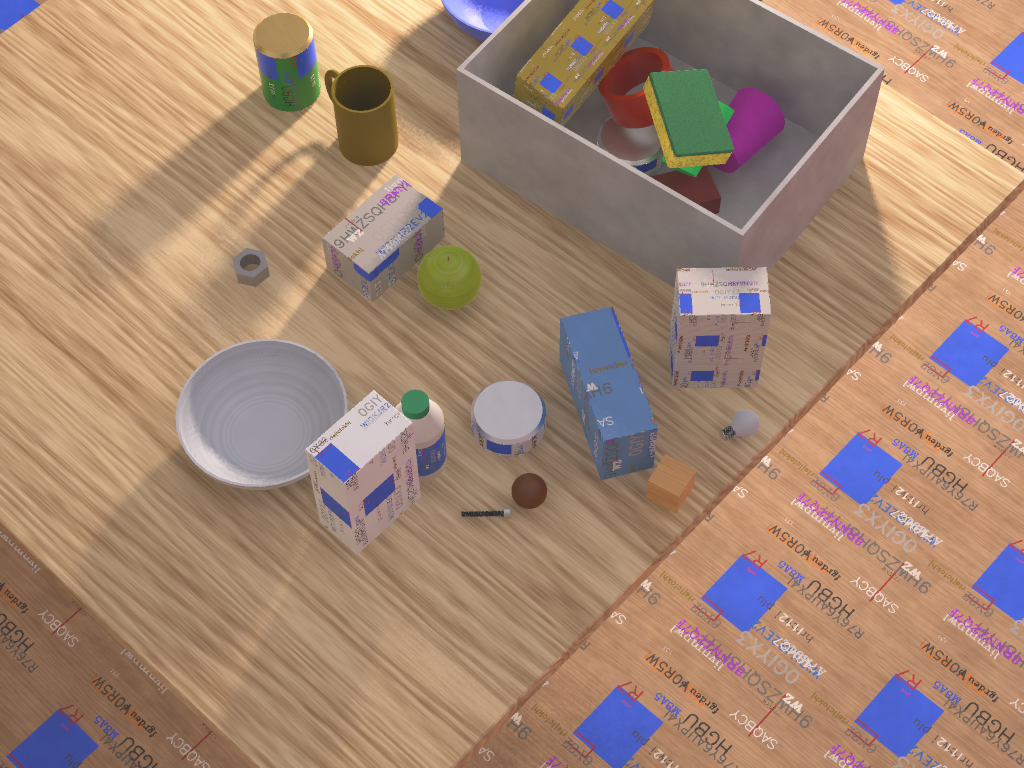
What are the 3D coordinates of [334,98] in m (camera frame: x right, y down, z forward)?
(-0.213, -0.343, 2.263)

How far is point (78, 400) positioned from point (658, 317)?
2.235 ft

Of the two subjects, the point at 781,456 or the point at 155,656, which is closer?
the point at 155,656

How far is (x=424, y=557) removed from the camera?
2059 mm

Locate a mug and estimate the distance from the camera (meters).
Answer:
[364,113], 2.252 meters

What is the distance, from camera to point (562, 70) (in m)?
2.223

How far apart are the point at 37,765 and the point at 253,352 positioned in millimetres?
968

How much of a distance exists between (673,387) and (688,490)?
0.462 ft

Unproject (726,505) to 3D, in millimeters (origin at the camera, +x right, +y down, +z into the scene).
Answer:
(343, 194, 3005)

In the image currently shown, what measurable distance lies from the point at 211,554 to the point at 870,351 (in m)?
1.453

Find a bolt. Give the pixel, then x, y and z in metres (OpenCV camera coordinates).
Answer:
(503,513), at (-0.009, 0.143, 2.075)

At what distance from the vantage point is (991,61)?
3478 mm

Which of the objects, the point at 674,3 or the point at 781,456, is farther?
the point at 781,456

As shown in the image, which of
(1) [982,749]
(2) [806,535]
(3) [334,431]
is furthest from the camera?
(2) [806,535]

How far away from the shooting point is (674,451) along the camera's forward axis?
2.124m

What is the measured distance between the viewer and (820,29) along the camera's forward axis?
352.3 cm

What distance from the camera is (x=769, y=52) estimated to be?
229.6cm

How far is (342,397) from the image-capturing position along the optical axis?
6.928 feet

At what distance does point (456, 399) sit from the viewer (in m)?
2.163
